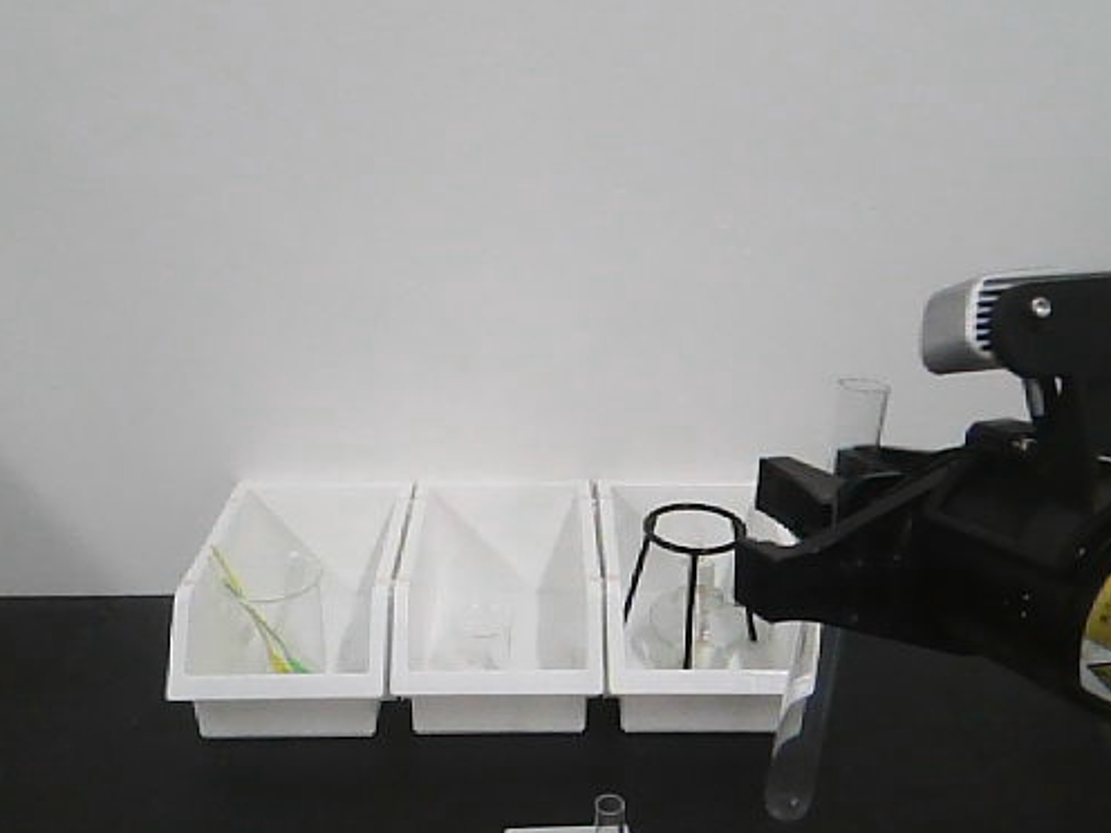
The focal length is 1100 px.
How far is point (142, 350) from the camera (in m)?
0.930
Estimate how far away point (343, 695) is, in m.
0.795
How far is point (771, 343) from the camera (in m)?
0.927
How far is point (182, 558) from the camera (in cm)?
100.5
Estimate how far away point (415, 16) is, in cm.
82.4
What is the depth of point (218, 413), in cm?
94.4
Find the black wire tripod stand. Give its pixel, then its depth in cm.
(652, 538), 98.0 cm
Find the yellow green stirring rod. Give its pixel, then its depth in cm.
(281, 652), 90.3 cm
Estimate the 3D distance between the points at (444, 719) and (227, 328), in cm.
37.3
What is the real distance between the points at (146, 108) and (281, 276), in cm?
15.9
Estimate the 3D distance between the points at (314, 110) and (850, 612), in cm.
67.9
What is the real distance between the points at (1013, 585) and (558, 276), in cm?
65.6
